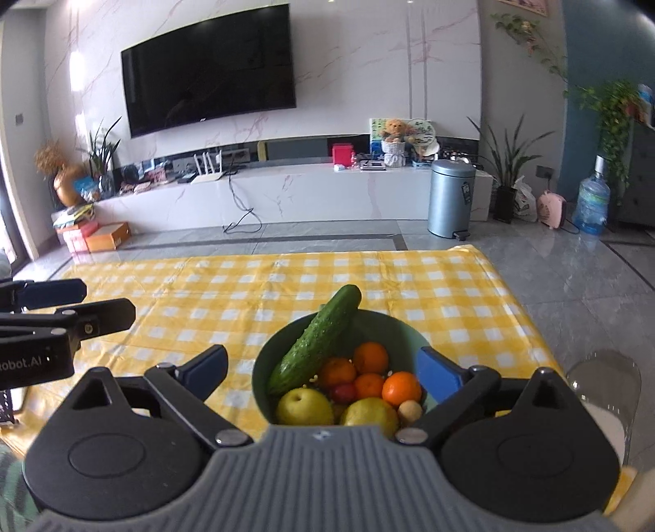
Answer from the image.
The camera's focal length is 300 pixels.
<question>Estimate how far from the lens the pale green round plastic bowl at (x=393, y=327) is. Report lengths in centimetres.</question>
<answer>36 cm.</answer>
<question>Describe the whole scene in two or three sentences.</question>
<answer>A green bowl holding fruit and a cucumber sits on a table with a yellow and white checked cloth, with black robot grippers in the foreground. Behind it is a living room with a grey tiled floor, a marble-look wall and a television. Potted plants, a metal bin and a large water bottle stand along the far side.</answer>
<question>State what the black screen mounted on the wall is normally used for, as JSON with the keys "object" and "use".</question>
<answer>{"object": "television", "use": "watching programmes and videos"}</answer>
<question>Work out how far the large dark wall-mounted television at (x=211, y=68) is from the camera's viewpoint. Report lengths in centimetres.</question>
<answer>149 cm.</answer>
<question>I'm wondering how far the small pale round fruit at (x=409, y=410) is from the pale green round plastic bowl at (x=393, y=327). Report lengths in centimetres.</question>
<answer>11 cm.</answer>
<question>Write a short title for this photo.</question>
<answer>Robot Gripper Facing a Bowl of Produce</answer>
